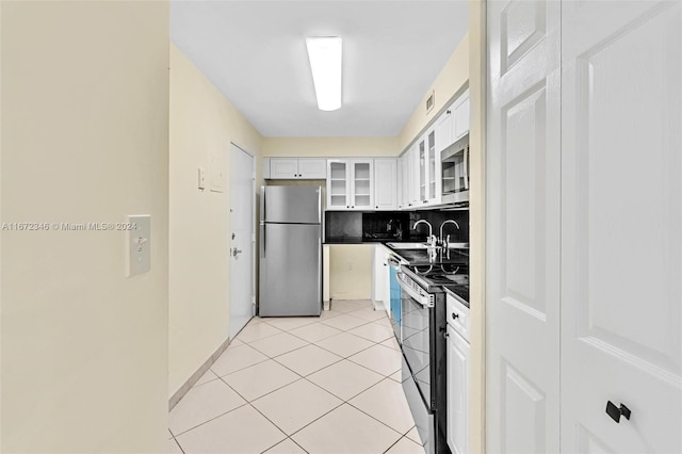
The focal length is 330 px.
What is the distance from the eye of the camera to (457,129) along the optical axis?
94.7 inches

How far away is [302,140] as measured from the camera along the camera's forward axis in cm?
474

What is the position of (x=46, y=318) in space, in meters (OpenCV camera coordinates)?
(-0.44, 0.14, 0.50)

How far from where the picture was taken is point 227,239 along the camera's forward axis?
3.29 meters

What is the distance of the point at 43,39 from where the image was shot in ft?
1.62

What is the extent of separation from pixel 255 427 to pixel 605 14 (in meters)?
2.33

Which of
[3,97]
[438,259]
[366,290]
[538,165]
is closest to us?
[3,97]

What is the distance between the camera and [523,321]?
0.98m

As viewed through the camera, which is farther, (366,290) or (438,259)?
(366,290)

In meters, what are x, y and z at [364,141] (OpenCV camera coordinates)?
(0.34, -1.23, 4.75)

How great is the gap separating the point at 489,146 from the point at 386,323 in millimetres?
3082

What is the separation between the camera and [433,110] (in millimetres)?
2877

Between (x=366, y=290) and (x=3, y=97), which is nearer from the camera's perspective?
(x=3, y=97)

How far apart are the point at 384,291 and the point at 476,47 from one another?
3.32 m

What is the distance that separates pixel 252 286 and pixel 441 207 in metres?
2.51

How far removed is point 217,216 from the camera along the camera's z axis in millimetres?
3053

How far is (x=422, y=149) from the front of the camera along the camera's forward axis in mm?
3424

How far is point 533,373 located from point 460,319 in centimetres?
55

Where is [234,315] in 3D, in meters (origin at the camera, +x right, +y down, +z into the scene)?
(-1.13, 0.95, 3.54)

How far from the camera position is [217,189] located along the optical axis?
3.04 m

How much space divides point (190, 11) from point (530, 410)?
243 cm

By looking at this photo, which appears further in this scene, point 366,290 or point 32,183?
point 366,290

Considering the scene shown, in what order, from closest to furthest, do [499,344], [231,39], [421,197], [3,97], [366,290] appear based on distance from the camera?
1. [3,97]
2. [499,344]
3. [231,39]
4. [421,197]
5. [366,290]
